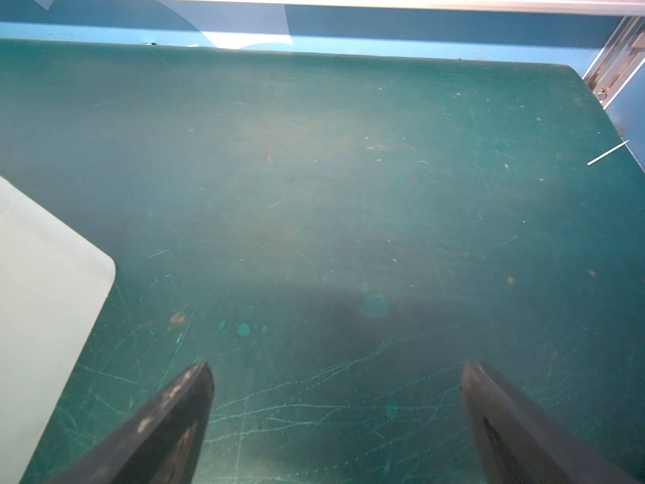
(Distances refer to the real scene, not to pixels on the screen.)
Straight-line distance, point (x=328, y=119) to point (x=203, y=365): 25.8 centimetres.
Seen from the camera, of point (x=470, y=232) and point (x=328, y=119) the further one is point (x=328, y=119).
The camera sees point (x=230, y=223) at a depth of 22.3 centimetres.
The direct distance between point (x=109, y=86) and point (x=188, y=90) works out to 10.1 centimetres.
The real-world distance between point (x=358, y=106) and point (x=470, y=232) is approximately 18.1 centimetres.
